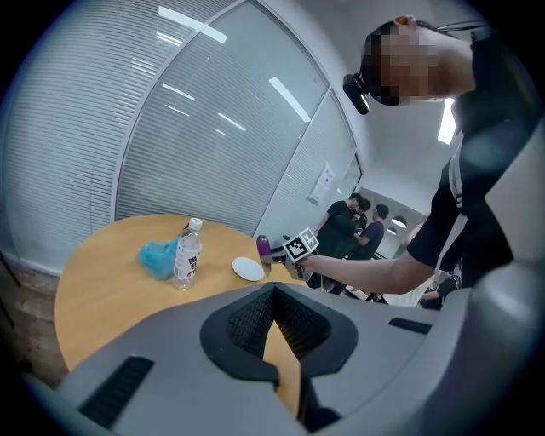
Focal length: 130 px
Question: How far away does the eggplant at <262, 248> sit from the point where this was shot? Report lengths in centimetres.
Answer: 46 centimetres

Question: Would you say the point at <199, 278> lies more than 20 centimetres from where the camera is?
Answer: Yes

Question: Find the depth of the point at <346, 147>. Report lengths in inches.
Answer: 60 inches

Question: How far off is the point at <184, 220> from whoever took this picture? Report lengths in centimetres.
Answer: 71 centimetres

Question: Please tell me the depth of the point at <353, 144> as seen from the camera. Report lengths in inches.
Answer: 64 inches

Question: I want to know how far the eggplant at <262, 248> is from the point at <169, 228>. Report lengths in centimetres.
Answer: 51 centimetres

